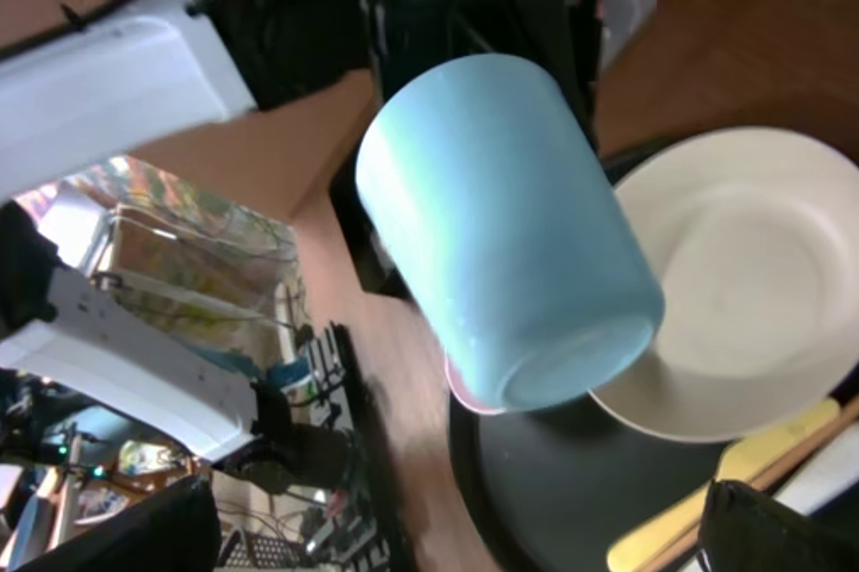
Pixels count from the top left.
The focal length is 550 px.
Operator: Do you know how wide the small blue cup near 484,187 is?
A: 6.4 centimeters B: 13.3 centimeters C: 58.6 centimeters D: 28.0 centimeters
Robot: A
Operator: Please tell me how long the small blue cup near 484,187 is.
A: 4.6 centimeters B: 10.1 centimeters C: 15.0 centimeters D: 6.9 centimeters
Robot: B
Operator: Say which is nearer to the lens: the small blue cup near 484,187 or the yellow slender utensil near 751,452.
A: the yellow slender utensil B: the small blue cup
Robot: B
